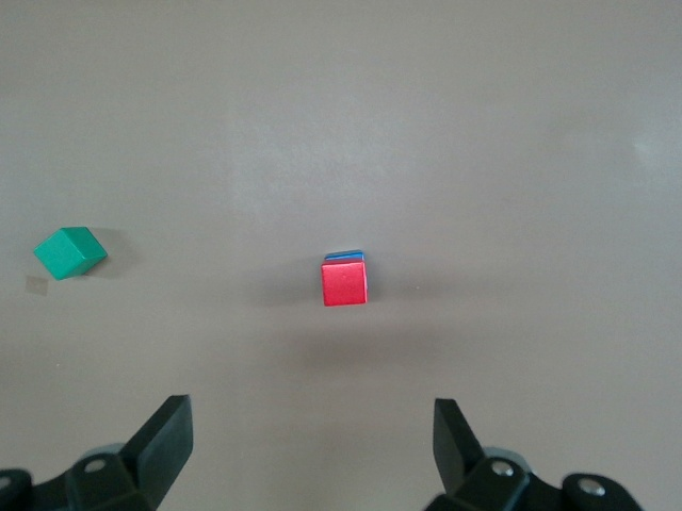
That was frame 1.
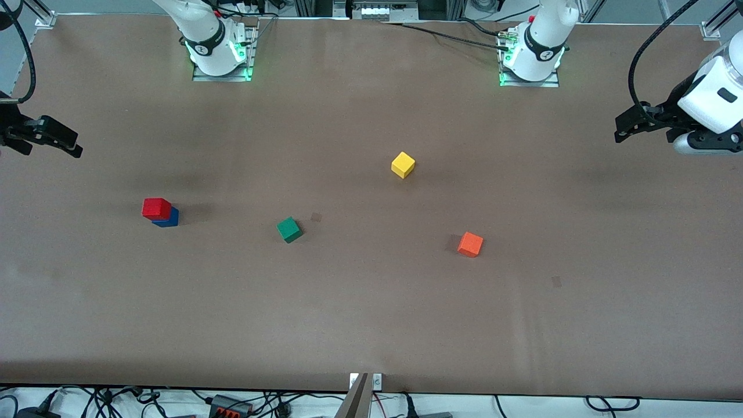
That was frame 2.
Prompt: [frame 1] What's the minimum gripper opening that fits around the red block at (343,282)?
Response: Roughly 4.9 cm.

